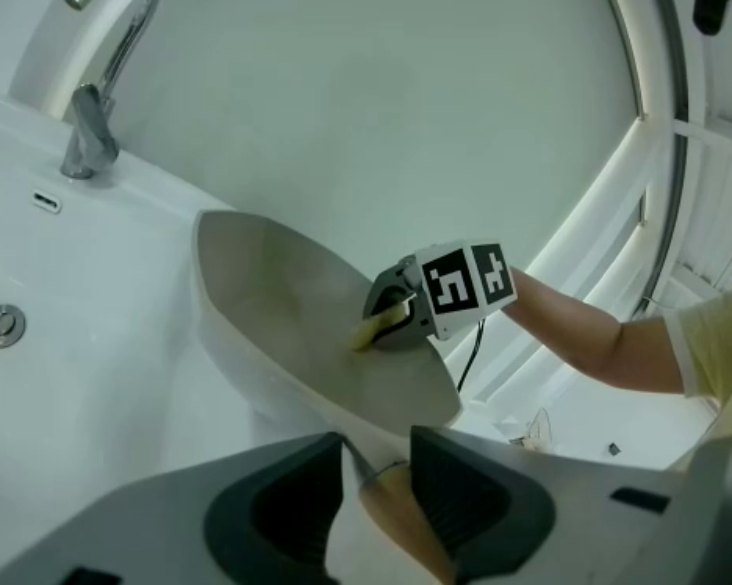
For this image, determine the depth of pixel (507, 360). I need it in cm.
114.2 centimeters.
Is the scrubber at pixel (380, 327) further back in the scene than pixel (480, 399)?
No.
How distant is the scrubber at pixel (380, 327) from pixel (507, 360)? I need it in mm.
1171 millimeters.
